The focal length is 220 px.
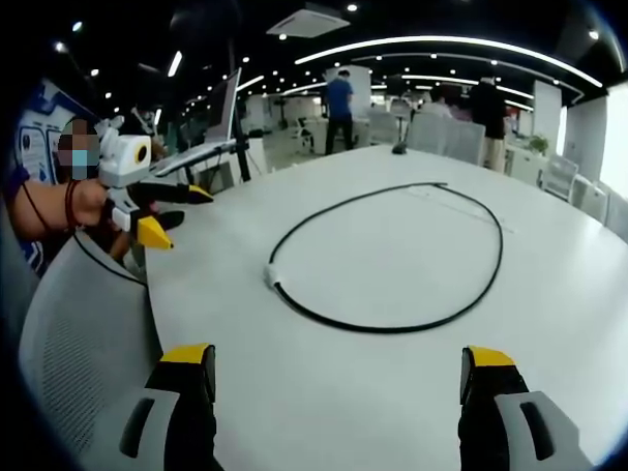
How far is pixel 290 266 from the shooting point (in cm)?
31.1

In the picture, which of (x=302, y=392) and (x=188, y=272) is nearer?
(x=302, y=392)

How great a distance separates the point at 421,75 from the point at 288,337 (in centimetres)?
597.6

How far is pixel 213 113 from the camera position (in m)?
0.68

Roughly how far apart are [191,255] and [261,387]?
28.6 centimetres

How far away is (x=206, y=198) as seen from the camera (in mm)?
330

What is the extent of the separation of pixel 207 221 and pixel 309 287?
34.0 cm

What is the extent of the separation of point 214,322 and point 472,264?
36.5cm

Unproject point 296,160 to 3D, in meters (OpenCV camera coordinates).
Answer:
(-0.345, -1.410, 3.985)

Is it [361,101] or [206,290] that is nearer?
[206,290]

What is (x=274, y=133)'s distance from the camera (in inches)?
203.49

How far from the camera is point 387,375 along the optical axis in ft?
0.53

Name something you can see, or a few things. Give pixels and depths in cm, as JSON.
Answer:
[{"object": "gland", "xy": [269, 277], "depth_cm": 28.0}]

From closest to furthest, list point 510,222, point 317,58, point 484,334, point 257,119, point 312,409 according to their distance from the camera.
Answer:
point 312,409 → point 484,334 → point 510,222 → point 317,58 → point 257,119

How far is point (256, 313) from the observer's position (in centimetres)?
24.2

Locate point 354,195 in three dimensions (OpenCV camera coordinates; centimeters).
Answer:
(9.6, -9.7, 51.4)

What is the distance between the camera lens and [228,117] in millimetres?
571

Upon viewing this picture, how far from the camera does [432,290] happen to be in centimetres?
23.9
